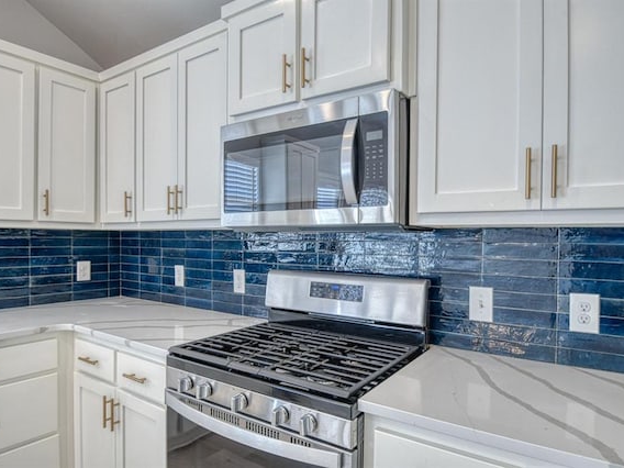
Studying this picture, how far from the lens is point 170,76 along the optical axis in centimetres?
194

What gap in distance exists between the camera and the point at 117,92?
220cm

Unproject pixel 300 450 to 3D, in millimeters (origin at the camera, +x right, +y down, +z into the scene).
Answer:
(-31, 574, 1070)

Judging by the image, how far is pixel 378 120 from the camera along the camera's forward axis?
4.18 feet

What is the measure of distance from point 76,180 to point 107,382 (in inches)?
44.8

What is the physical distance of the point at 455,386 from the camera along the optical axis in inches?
43.8

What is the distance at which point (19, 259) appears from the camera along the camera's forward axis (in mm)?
2231

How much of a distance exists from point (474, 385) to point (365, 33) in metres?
1.12

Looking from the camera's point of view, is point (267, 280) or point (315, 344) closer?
point (315, 344)

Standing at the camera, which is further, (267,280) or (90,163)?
(90,163)

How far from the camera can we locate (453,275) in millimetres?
1485

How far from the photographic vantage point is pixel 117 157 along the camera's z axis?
2.21m

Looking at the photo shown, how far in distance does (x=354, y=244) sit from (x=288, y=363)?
62 cm

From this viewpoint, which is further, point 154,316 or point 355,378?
point 154,316

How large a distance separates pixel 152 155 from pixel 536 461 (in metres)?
1.95

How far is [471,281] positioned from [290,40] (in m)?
1.09

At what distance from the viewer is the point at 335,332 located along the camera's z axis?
1.65 m

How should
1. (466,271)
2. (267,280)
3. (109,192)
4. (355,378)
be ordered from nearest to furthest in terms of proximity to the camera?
(355,378)
(466,271)
(267,280)
(109,192)

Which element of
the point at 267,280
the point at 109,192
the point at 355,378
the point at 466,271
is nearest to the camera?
the point at 355,378

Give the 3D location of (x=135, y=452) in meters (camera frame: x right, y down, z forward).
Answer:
(-0.70, 0.87, 1.59)

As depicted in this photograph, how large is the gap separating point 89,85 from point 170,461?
199cm

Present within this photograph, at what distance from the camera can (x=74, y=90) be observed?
218cm

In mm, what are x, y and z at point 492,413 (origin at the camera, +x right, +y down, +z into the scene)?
(414, 412, 939)
